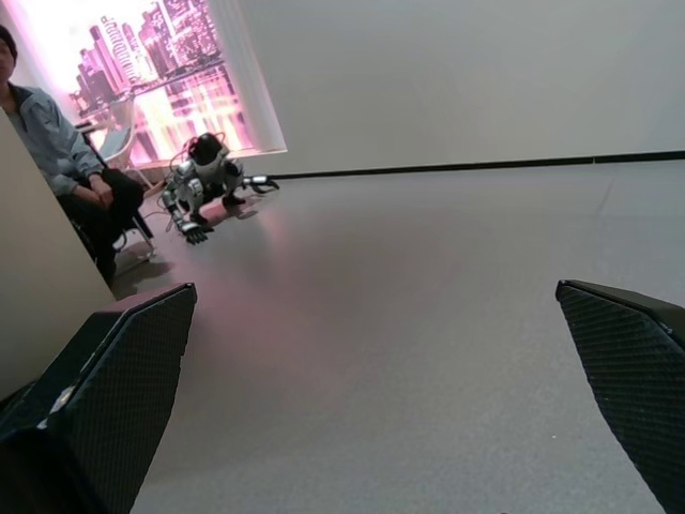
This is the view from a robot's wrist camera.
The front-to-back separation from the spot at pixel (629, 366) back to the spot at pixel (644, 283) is 87 cm.
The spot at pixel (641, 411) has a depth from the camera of 8 cm.
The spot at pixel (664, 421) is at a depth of 8 cm.
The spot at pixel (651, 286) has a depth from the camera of 94 cm.
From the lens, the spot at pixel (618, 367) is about 9 cm away.
